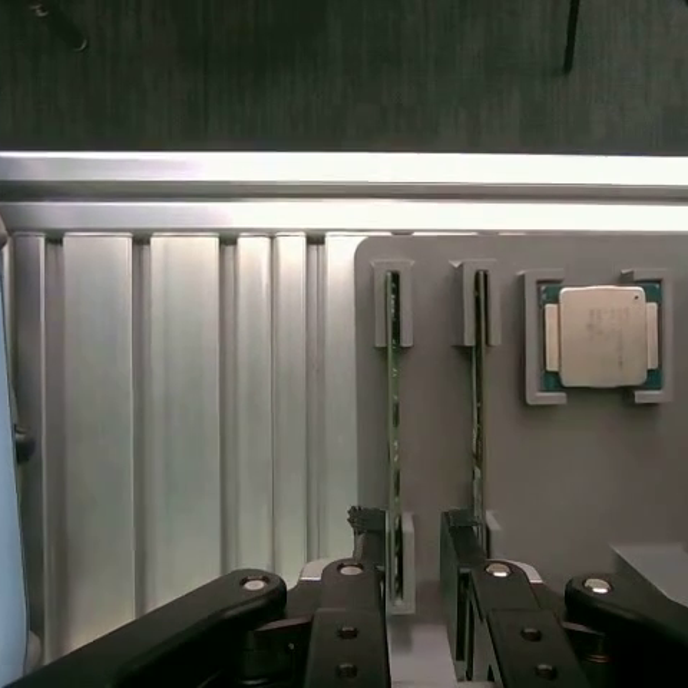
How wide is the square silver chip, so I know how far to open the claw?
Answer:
4 centimetres.
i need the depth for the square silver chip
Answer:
24 centimetres.
